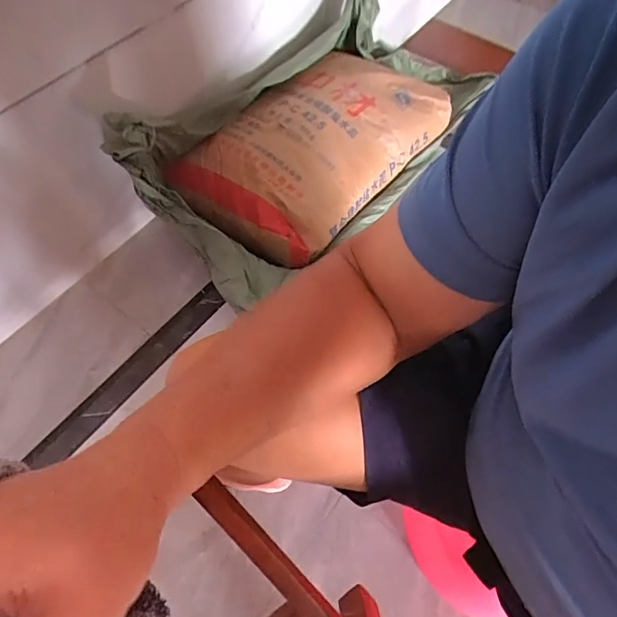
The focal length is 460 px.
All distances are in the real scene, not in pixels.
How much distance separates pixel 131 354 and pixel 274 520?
48.8cm

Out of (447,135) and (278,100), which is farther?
(447,135)

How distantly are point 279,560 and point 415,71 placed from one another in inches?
50.87

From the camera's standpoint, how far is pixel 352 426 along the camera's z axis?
0.39m

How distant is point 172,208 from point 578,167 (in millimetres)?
756

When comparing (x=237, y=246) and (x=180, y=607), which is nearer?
(x=180, y=607)

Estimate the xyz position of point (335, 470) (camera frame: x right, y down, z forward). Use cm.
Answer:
(2.5, 14.5, 40.9)

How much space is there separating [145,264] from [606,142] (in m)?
0.98

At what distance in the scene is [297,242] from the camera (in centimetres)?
97.3

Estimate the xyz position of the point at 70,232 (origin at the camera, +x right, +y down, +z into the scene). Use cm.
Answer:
(-55.2, -17.5, 105.9)

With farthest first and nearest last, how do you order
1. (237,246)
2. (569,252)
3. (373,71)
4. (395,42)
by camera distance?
(395,42), (373,71), (237,246), (569,252)

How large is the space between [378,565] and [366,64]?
3.831ft

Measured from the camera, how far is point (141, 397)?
937 mm

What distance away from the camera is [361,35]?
47.51 inches

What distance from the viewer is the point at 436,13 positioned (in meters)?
1.51

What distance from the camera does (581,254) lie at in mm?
214

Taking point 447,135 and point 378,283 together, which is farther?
point 447,135

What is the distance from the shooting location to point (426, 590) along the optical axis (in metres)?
0.76

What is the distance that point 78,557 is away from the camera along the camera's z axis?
170 millimetres

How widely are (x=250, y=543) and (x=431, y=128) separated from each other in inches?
40.82

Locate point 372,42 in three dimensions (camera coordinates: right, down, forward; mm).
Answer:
(177, -735, 1262)

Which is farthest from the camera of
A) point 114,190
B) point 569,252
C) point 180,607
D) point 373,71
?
point 373,71

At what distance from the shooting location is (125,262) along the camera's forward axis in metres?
1.04
